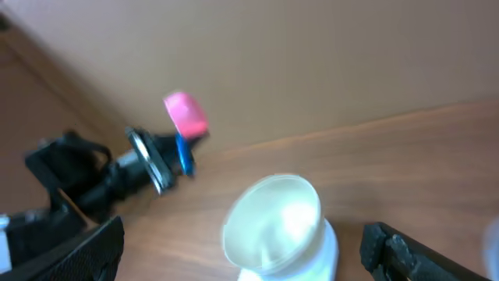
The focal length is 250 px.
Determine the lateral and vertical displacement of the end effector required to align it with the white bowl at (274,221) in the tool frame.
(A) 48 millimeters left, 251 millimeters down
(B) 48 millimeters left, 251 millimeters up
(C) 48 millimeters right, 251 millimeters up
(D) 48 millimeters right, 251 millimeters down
(D) 48 millimeters right, 251 millimeters down
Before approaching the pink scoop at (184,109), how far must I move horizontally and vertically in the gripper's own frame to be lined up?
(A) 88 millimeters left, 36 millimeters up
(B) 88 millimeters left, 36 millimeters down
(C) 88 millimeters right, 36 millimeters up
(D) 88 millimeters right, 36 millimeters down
(B) 88 millimeters left, 36 millimeters down
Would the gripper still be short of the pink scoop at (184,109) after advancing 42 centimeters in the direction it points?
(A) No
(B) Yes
(A) No
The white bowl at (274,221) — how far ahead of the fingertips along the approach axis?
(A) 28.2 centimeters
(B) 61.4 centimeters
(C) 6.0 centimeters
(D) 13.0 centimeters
(A) 28.2 centimeters
